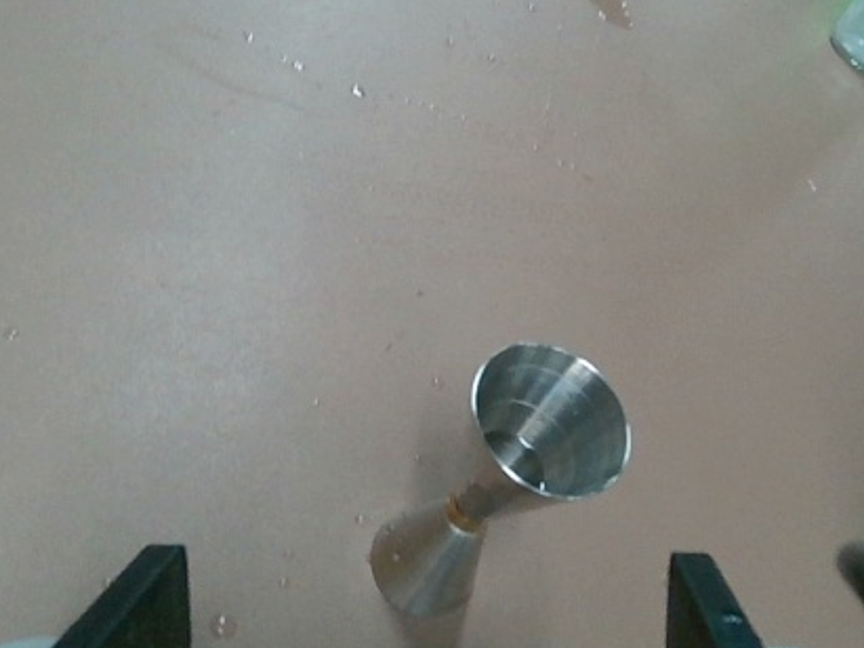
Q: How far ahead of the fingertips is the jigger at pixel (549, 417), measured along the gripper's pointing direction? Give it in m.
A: 0.084
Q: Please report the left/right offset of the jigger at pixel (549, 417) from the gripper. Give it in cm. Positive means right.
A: +3.1
